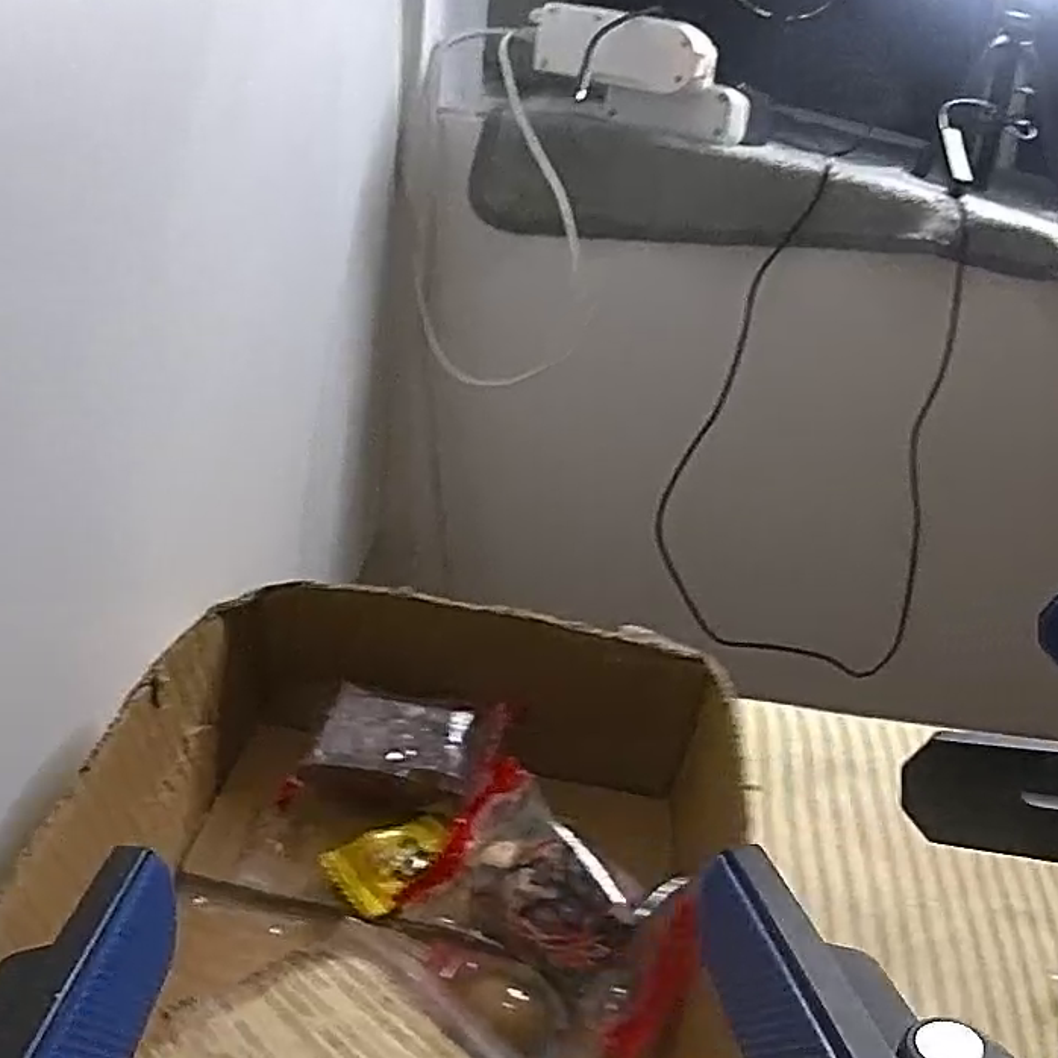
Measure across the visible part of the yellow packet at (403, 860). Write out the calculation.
Physical size ~ 3.6 cm
Endpoints: (338, 892), (446, 840)
Size in the image = sqrt((446 - 338)**2 + (892 - 840)**2) = 120 px
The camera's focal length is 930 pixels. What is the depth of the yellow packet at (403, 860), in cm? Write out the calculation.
Depth = focal length * physical size / size in the image = 930 * 3.6 / 120 = 27.9 cm
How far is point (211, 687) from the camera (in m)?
0.300
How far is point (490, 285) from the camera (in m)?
0.592
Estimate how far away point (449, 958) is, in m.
0.245
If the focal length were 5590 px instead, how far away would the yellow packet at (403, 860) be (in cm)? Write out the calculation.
Depth = focal length * physical size / size in the image = 5590 * 3.6 / 120 = 167.7 cm
